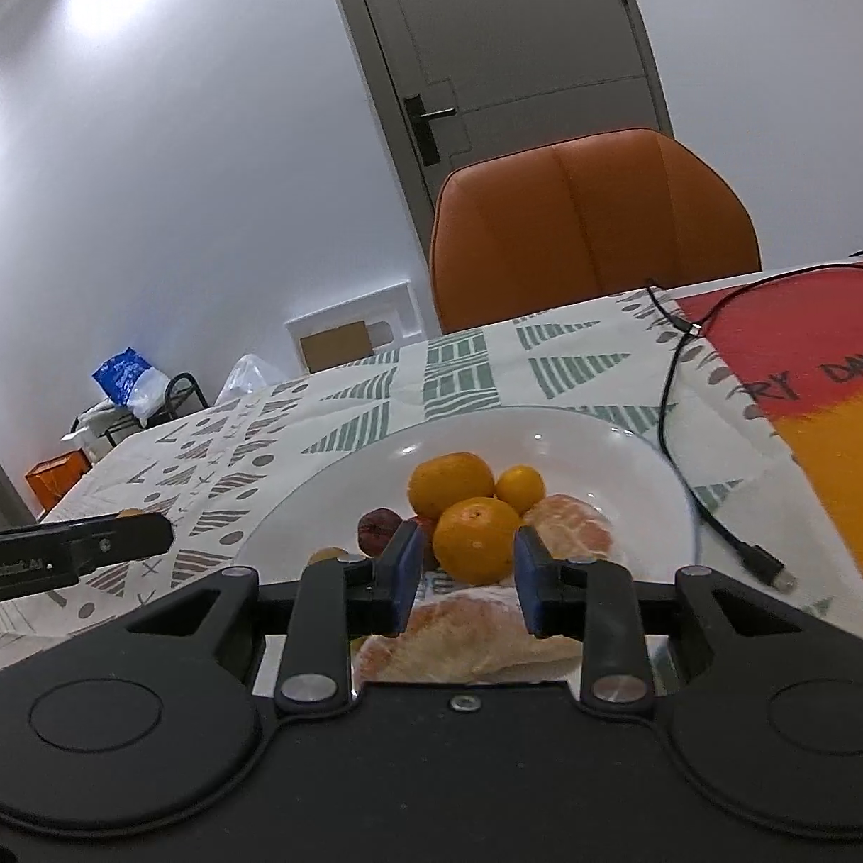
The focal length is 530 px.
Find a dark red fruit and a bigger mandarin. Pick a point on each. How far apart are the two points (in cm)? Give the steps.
Dark red fruit: at (376, 530), depth ≈ 24.8 cm
Bigger mandarin: at (451, 483), depth ≈ 24.3 cm
Offset in the image plane ≈ 4.4 cm
Depth offset = 24.8 - 24.3 = 0.5 cm
Total distance = √(offset in the image plane² + depth offset²) = √(4.4² + 0.5²) = 4.4 cm
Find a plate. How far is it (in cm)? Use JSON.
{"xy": [629, 452], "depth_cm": 22.6}
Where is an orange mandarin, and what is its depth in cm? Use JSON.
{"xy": [476, 537], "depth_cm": 21.4}
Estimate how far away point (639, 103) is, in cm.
141.0
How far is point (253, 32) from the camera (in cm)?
130.0
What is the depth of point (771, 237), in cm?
109.0
